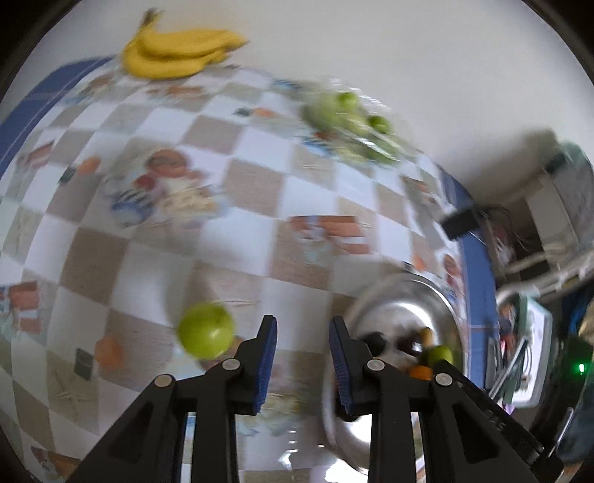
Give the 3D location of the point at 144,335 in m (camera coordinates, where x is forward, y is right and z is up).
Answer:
(0.142, -0.123, -0.059)

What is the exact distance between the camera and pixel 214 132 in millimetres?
226

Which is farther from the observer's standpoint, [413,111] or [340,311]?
[413,111]

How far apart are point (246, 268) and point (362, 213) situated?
0.163 metres

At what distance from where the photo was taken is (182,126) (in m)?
0.212

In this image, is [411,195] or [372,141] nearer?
[372,141]

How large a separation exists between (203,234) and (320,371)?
0.534ft

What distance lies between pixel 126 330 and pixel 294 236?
17.9cm

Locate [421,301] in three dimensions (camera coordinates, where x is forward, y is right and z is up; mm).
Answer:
(255, 151, -51)

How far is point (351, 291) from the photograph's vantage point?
23.3 cm

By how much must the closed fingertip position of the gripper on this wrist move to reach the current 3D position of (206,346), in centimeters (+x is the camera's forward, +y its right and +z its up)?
(0.3, -6.2, -2.1)

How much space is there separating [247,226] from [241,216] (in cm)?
1.1

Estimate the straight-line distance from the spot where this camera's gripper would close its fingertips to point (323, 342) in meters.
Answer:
0.086

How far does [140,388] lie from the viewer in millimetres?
125

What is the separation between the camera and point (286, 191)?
0.238 m

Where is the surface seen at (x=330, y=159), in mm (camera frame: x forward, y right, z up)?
(285, 39, 137)

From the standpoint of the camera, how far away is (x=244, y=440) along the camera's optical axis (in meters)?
0.143

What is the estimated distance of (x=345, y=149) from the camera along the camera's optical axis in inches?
12.13

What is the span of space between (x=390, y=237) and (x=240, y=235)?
0.192 metres

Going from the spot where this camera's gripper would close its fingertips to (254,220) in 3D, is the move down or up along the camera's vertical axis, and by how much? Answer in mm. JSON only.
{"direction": "up", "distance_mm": 74}

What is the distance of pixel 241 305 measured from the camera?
0.604 feet

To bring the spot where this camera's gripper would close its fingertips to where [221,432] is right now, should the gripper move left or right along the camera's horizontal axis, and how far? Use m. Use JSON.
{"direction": "left", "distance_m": 0.020}

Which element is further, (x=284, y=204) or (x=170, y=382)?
(x=284, y=204)

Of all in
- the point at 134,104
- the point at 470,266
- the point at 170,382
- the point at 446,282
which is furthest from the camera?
the point at 470,266

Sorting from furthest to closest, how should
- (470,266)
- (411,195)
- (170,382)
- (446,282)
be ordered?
(470,266) → (411,195) → (446,282) → (170,382)

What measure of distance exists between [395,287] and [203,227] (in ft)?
0.659

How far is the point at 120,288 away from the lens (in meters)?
0.144
